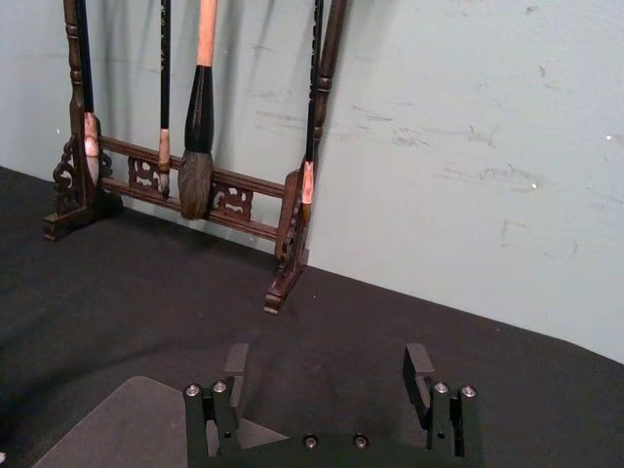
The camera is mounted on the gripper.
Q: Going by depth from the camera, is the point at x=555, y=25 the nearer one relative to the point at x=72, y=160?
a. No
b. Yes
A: b
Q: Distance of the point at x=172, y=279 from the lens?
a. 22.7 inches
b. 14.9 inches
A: b
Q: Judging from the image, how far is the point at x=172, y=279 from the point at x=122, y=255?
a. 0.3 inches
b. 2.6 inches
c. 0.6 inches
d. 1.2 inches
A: b
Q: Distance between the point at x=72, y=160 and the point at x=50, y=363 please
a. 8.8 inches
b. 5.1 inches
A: a
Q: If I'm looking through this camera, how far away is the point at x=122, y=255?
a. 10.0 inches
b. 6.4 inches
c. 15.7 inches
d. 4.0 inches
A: c
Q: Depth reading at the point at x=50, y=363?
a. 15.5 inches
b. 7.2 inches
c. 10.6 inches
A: c
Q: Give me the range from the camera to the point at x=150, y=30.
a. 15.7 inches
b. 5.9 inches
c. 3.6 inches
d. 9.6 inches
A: a
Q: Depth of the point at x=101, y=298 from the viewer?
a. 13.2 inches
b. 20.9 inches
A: a
